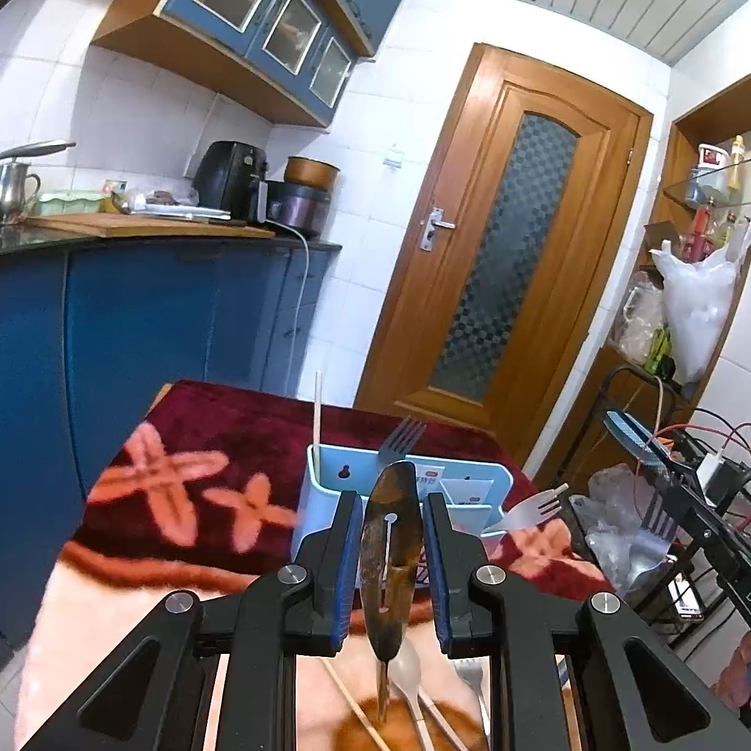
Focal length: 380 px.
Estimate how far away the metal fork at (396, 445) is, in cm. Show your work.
Actual span ≈ 5.4 cm
Opposite edges: (378, 468), (418, 421)
Span in the image = √((418 − 378)² + (468 − 421)²) = 62 px
Depth = focal length × actual span / span in the image = 380 × 5.4 / 62 = 33.1 cm
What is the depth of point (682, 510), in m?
0.158
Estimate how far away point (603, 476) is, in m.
0.723
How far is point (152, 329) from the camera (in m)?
0.680
